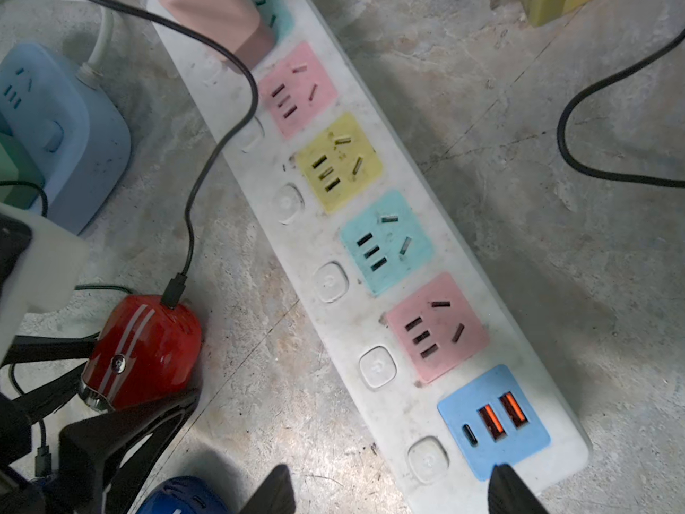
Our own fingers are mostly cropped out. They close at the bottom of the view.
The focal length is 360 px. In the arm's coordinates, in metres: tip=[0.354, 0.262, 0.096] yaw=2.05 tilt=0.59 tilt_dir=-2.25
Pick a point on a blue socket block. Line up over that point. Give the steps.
Blue socket block: pixel (490, 417)
Spot straight below the gripper: (422, 418)
Offset right in the image ≈ 0.028 m
Offset up in the image ≈ 0.002 m
Image right, in the arm's axes = (cos(yaw), sin(yaw)) = (cos(2.05), sin(2.05)) = (-0.461, 0.887)
Image up, in the arm's axes = (-sin(yaw), cos(yaw)) = (-0.887, -0.461)
Move = offset right × image right + offset up × image up = 0.028 × (-0.461, 0.887) + 0.002 × (-0.887, -0.461) = (-0.015, 0.024) m
Goal = tip + move = (0.354, 0.262) + (-0.015, 0.024) = (0.339, 0.286) m
Distance to move = √((-0.015)² + 0.024²) = 0.028 m
Lined up to begin with (within 0.02 m)? 0.028 ≥ 0.02, so no
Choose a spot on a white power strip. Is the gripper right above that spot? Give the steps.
White power strip: pixel (373, 254)
Spot straight below the gripper: (422, 418)
Offset right in the image ≈ -0.022 m
Offset up in the image ≈ 0.068 m
Image right, in the arm's axes = (cos(yaw), sin(yaw)) = (cos(2.05), sin(2.05)) = (-0.461, 0.887)
Image up, in the arm's axes = (-sin(yaw), cos(yaw)) = (-0.887, -0.461)
Move = offset right × image right + offset up × image up = -0.022 × (-0.461, 0.887) + 0.068 × (-0.887, -0.461) = (-0.050, -0.051) m
Goal = tip + move = (0.354, 0.262) + (-0.050, -0.051) = (0.304, 0.211) m
Distance to move = √((-0.050)² + (-0.051)²) = 0.071 m
Lined up (within 0.02 m)? 0.071 ≥ 0.02, so no
